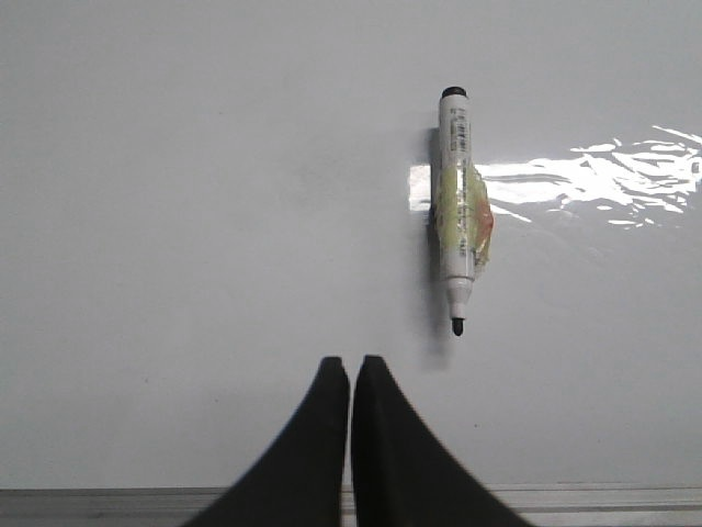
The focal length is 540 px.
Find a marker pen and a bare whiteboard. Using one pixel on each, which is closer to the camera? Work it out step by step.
Marker pen: at (461, 210), depth ≈ 25.9 cm
Bare whiteboard: at (166, 220), depth ≈ 29.7 cm
Depths: 25.9 < 29.7
Closer: marker pen
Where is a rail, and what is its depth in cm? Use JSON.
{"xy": [111, 504], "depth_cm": 24.8}
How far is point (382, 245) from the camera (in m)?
0.29
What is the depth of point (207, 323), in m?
0.28
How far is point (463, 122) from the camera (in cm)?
27.8
